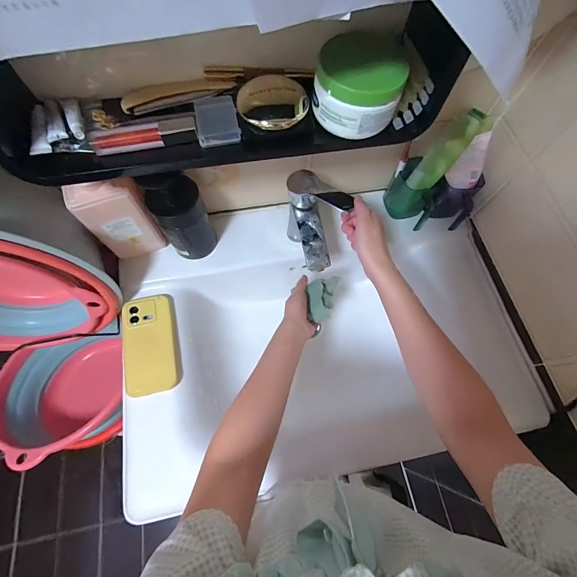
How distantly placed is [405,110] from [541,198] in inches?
11.73

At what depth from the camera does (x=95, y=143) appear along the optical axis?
31.6cm

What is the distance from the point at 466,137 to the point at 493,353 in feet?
1.265

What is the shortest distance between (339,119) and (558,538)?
0.386 meters

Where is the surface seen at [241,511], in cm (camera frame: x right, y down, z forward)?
(-4.8, 22.6, 30.6)

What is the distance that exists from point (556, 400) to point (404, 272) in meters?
0.330

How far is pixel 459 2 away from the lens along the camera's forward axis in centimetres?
15.2

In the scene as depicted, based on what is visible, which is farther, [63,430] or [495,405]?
[63,430]

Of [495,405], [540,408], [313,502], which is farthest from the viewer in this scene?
[540,408]

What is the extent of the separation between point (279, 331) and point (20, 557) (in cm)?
160.0

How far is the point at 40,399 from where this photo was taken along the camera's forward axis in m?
0.787

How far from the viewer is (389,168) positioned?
0.591m

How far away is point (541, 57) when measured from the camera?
1.413ft

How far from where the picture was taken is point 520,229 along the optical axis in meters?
0.519

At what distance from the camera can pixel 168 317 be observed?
21.68 inches

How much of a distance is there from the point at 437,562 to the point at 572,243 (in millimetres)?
452

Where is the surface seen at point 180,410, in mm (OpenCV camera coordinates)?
(-185, 208, 515)

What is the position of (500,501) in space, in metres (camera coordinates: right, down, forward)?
(0.181, 0.181, 0.257)

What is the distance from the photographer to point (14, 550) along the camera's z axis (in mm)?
1169

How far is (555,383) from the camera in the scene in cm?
50.5

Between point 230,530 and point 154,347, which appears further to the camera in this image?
point 154,347

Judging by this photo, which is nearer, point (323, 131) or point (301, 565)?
point (301, 565)

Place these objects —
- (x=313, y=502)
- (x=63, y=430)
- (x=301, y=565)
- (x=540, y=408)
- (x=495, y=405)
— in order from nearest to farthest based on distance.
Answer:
(x=301, y=565) → (x=495, y=405) → (x=313, y=502) → (x=540, y=408) → (x=63, y=430)
